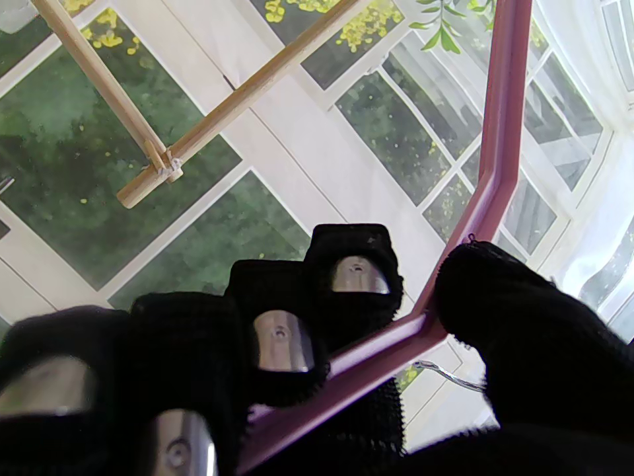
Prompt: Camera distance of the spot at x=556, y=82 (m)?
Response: 0.626 meters.

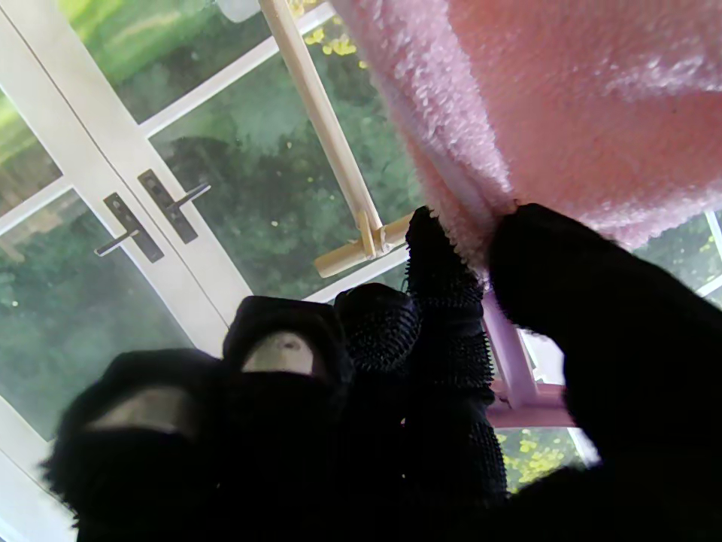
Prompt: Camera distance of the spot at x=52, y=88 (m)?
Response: 0.355 meters.

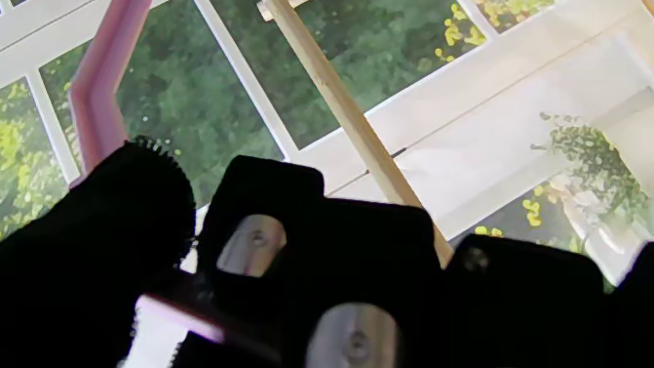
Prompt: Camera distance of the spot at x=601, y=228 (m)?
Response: 0.463 meters.

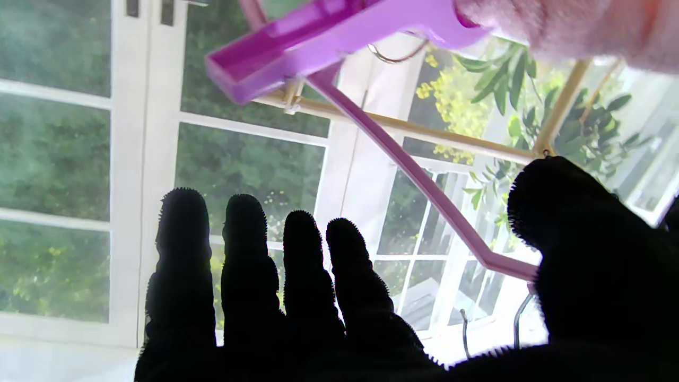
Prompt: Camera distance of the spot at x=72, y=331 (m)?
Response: 0.481 meters.

